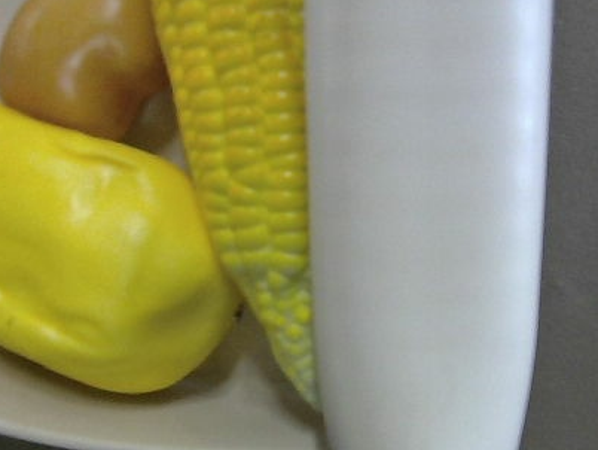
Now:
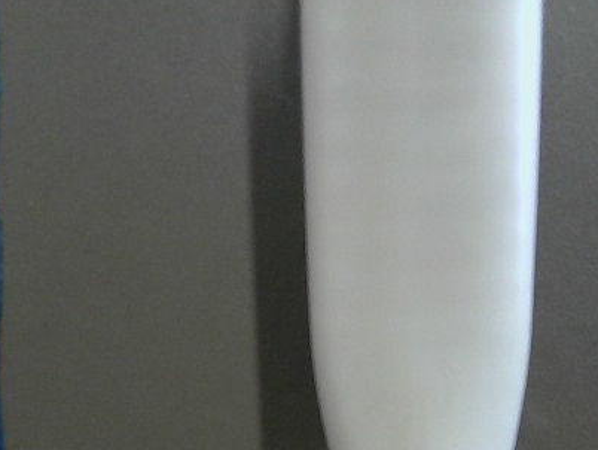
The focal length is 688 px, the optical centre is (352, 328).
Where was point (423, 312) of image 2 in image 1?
moved
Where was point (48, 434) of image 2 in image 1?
[556, 270]
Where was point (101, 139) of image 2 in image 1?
out of view
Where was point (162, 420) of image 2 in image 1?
out of view
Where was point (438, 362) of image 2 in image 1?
moved
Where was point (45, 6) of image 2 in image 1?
out of view
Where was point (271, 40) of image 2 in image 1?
out of view
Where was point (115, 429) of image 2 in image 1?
out of view
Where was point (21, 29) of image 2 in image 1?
out of view
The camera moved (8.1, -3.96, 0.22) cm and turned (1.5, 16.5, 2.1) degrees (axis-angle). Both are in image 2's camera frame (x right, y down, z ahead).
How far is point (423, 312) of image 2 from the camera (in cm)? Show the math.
In image 1: it moved, so can't triangulate
Depth ≈ 11.8 cm
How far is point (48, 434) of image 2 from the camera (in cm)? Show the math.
In image 1: (556, 270)
Lens distortion: small
Corrected for the turn = (556, 270) rotated by (-1.5, -16.5, -2.1) degrees = (350, 287)
Disparity in x = 350 - 48 = 302 px
Pixels from centre = 350 - 352 = -2 px
Depth = (focal length · move right - pixels from centre · move ahead) / disparity = (688 · 8.1 - (-2) · 0.22) / 302 = (5572.8 - (-0.44)) / 302 = 5573.24 / 302 = 18.5 cm
